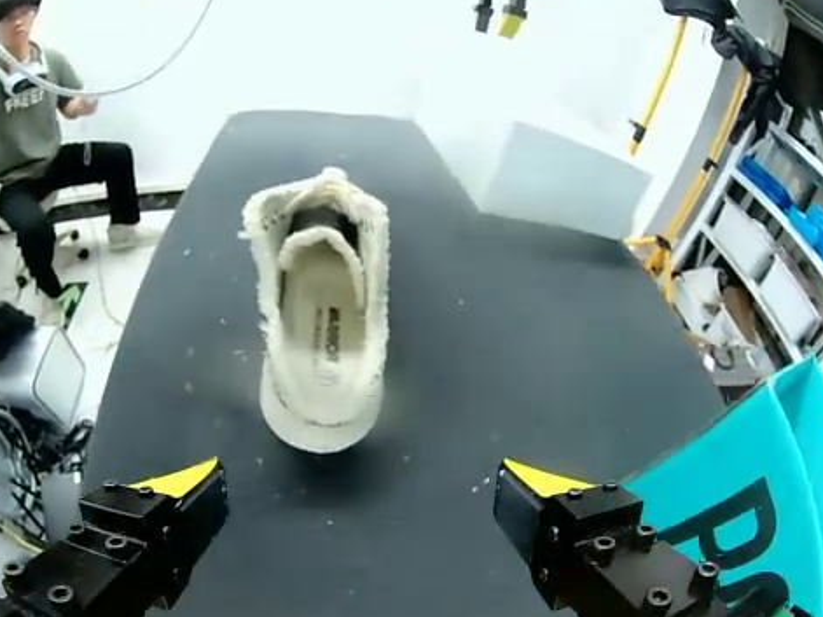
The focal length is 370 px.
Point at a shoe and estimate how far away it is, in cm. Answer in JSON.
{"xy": [320, 317], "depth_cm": 26.6}
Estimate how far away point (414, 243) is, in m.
0.38
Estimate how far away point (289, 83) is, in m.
1.21
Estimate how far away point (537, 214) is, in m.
0.47
